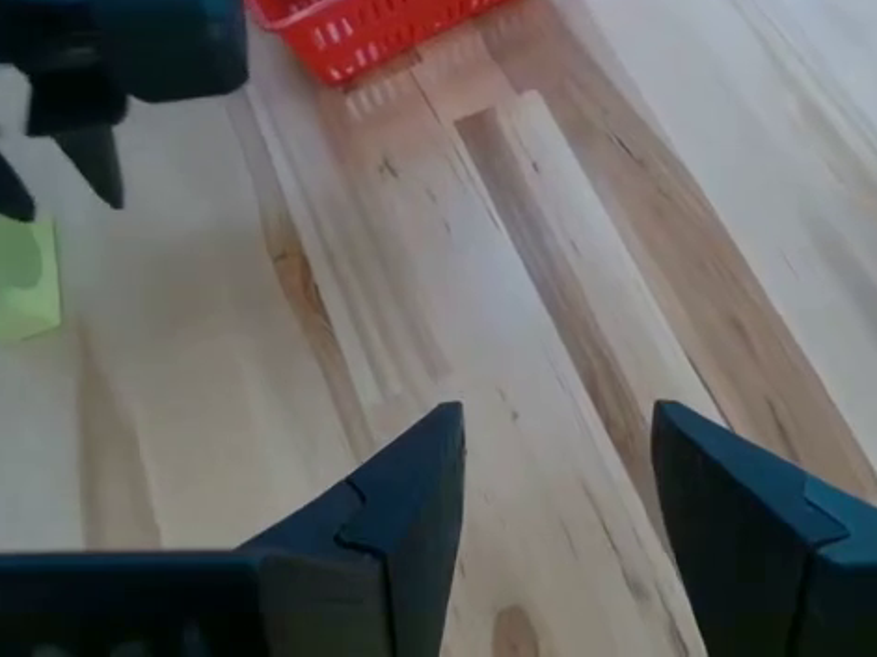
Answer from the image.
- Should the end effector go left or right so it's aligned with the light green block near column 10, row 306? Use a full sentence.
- The light green block near column 10, row 306 is positioned to the gripper's left.
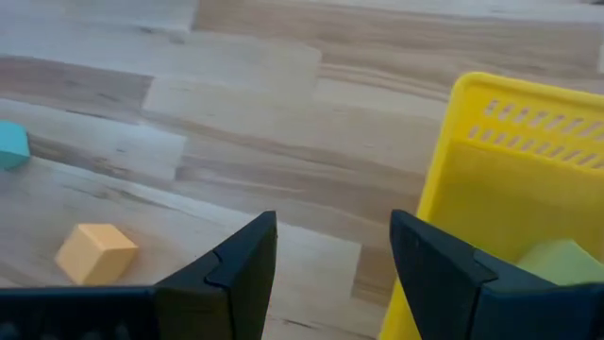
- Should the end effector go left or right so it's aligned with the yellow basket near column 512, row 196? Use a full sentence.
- The yellow basket near column 512, row 196 is positioned to the gripper's right.
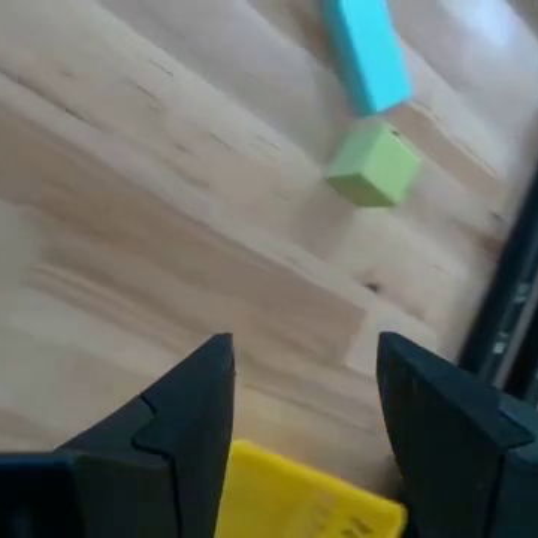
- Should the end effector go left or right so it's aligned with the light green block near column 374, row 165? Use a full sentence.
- The light green block near column 374, row 165 is positioned to the gripper's right.
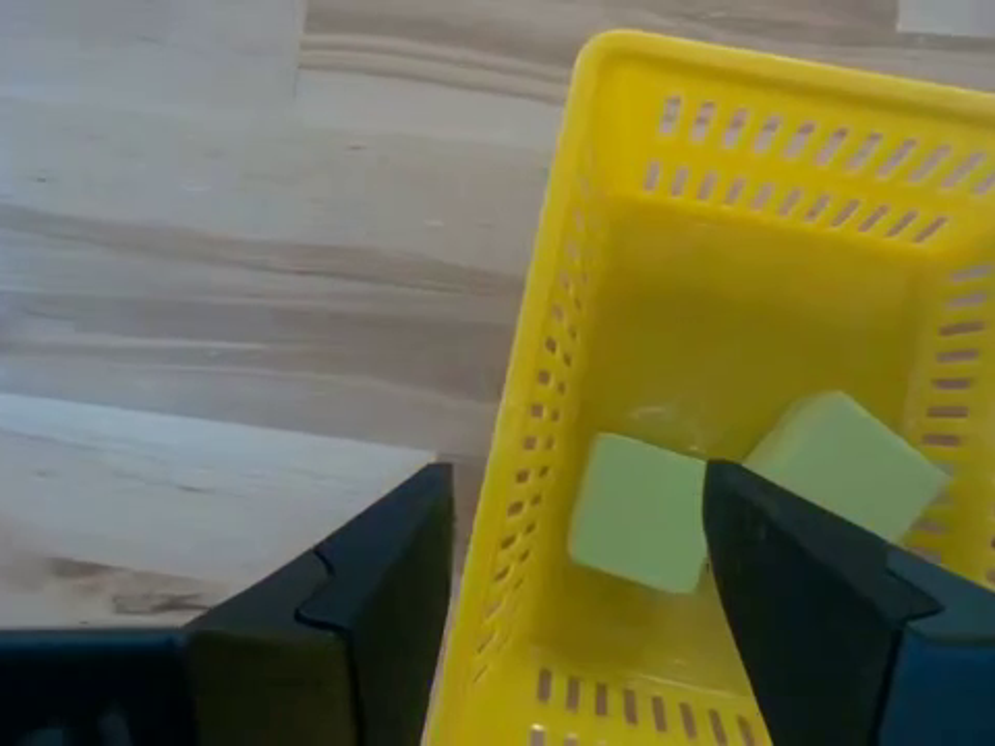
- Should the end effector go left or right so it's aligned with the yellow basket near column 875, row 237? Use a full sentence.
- The yellow basket near column 875, row 237 is positioned to the gripper's right.
